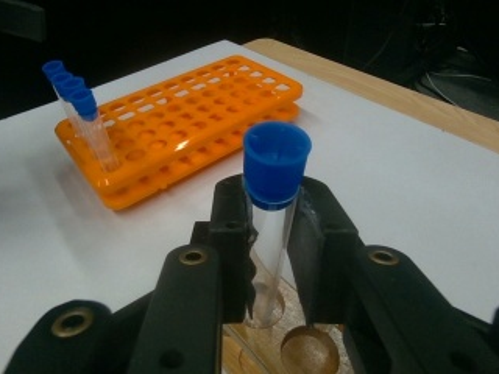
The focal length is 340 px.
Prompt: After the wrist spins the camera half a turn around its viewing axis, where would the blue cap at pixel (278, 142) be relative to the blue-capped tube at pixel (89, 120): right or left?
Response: left

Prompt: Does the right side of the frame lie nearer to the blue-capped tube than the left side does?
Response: no

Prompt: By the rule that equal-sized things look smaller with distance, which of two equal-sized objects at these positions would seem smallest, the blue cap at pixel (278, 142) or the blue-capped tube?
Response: the blue-capped tube

